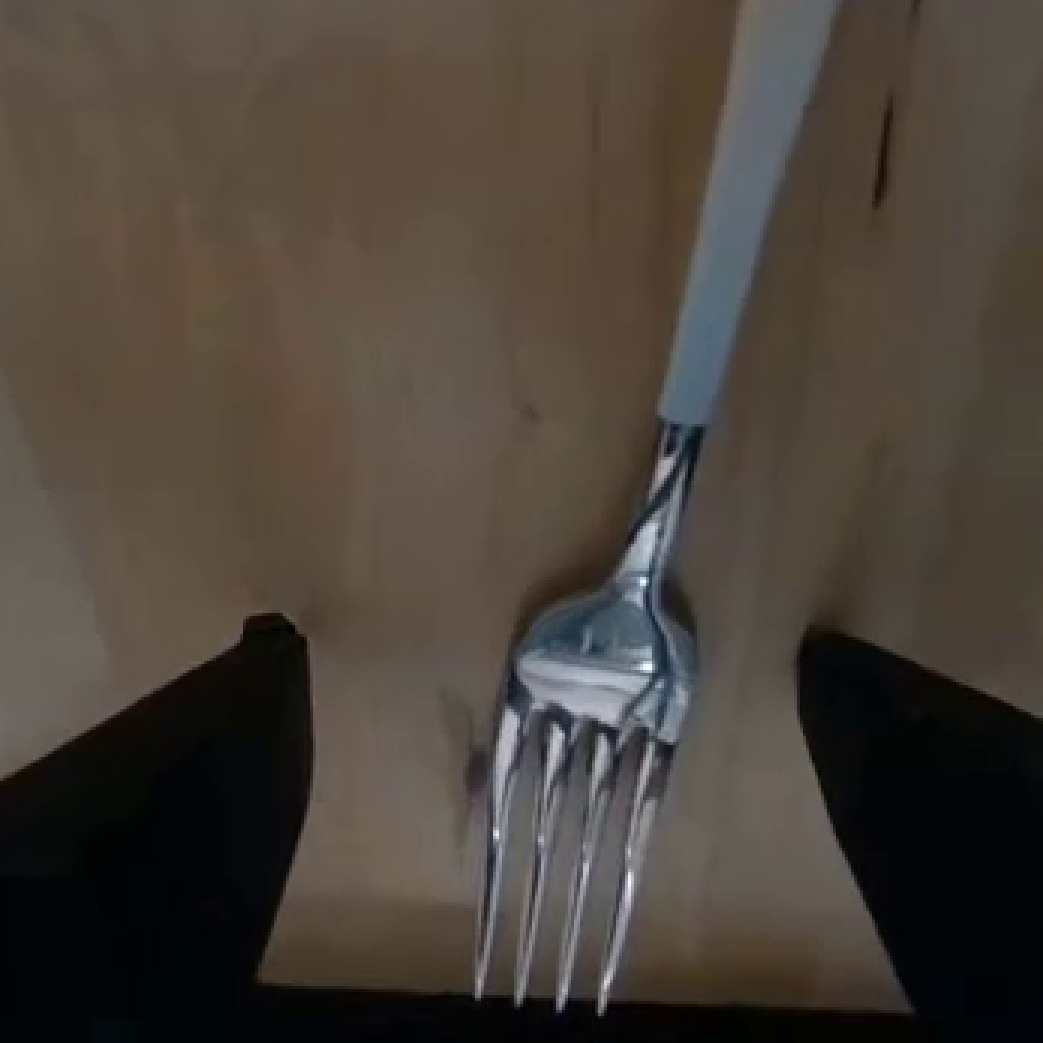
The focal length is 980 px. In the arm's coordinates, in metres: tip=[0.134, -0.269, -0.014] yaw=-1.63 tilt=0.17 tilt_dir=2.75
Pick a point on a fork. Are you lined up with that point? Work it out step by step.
Fork: pixel (599, 683)
Going straight down, the gripper lands at: (578, 645)
Offset right in the image ≈ 0.002 m
Offset up in the image ≈ -0.006 m
Image right, in the arm's axes = (cos(yaw), sin(yaw)) = (cos(-1.63), sin(-1.63)) = (-0.059, -0.998)
Image up, in the arm's axes = (-sin(yaw), cos(yaw)) = (0.998, -0.059)
Move = offset right · image right + offset up · image up = 0.002 · (-0.059, -0.998) + (-0.006) · (0.998, -0.059) = (-0.006, -0.002) m
Goal = tip + move = (0.134, -0.269) + (-0.006, -0.002) = (0.128, -0.271) m
Length of the move = √((-0.006)² + (-0.002)²) = 0.006 m
Lined up (within 0.02 m)? 0.006 < 0.02, so yes
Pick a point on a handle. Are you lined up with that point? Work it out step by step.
Handle: pixel (755, 166)
Going straight down, the gripper lands at: (578, 645)
Offset right in the image ≈ 0.014 m
Offset up in the image ≈ 0.054 m
Image right, in the arm's axes = (cos(yaw), sin(yaw)) = (cos(-1.63), sin(-1.63)) = (-0.059, -0.998)
Image up, in the arm's axes = (-sin(yaw), cos(yaw)) = (0.998, -0.059)
Move = offset right · image right + offset up · image up = 0.014 · (-0.059, -0.998) + 0.054 · (0.998, -0.059) = (0.053, -0.017) m
Goal = tip + move = (0.134, -0.269) + (0.053, -0.017) = (0.187, -0.286) m
Length of the move = √(0.053² + (-0.017)²) = 0.056 m
Lined up (within 0.02 m)? 0.056 ≥ 0.02, so no
